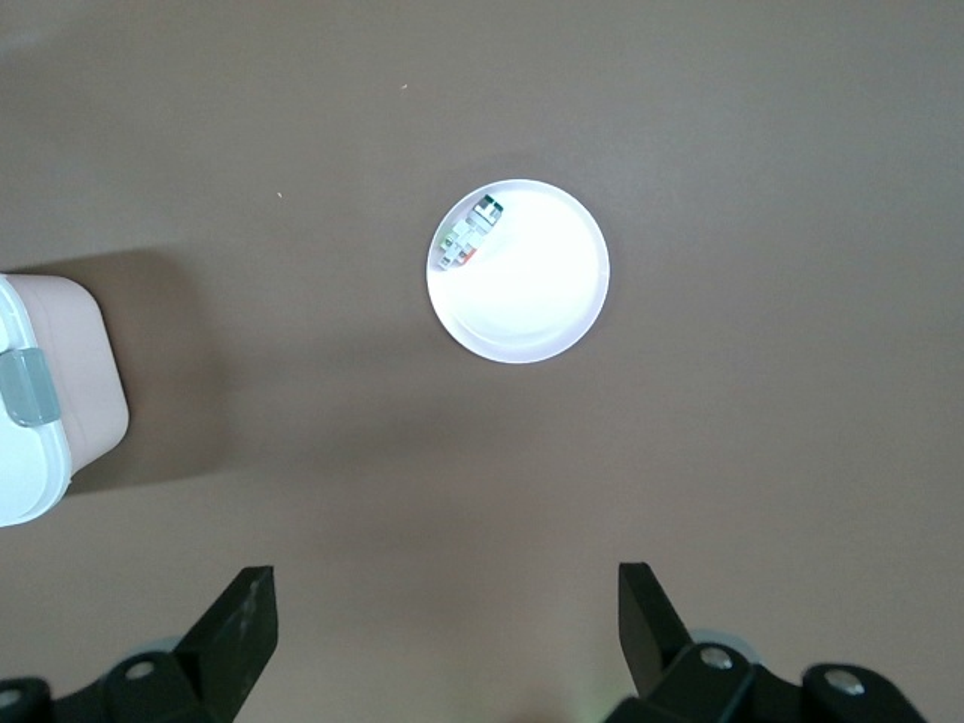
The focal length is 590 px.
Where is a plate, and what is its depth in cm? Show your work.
Pixel: (527, 294)
Edges: (518, 179), (518, 362)
Size in pixels = 362 - 179 = 183 px
Actual size ≈ 18.4 cm
Depth = focal length * actual size / size in pixels = 590 * 18.4 / 183 = 59.3 cm
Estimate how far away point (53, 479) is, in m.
0.50
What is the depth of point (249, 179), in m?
0.60
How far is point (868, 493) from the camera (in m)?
0.63
